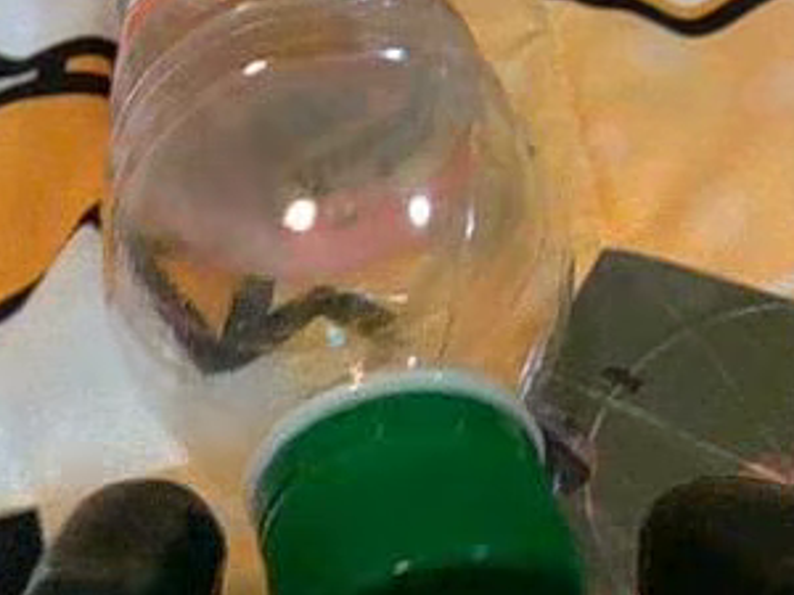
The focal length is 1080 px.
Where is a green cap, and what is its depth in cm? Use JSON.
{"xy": [419, 546], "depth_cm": 9.2}
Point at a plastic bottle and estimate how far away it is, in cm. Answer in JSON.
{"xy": [342, 268], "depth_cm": 11.9}
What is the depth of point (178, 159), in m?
0.129
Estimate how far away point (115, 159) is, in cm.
13.7
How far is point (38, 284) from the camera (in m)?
0.174
